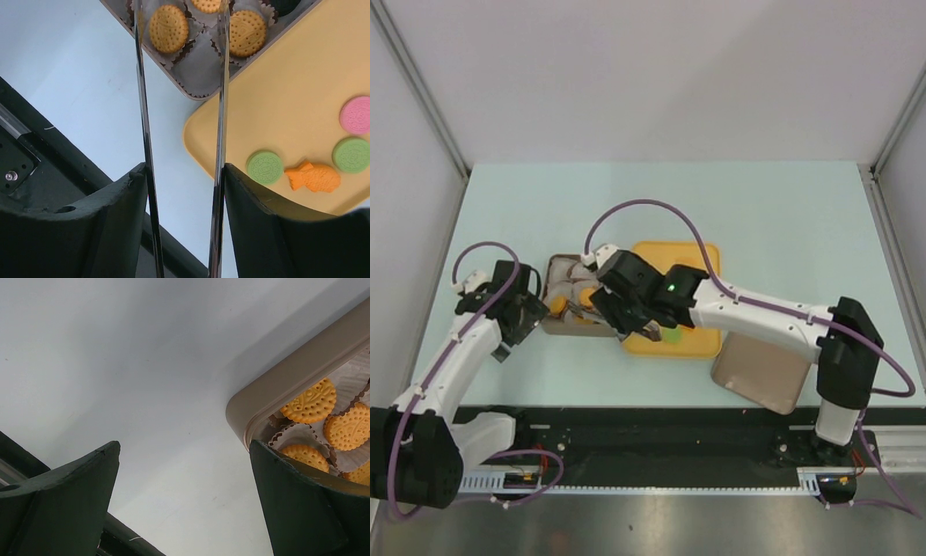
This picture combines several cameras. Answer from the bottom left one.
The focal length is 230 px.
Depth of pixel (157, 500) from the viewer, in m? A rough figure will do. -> 0.24
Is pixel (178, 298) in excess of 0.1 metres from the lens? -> Yes
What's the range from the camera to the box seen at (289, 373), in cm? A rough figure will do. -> 18
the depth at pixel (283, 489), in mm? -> 98
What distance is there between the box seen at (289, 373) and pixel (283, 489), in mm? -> 109
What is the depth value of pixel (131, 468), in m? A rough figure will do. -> 0.23
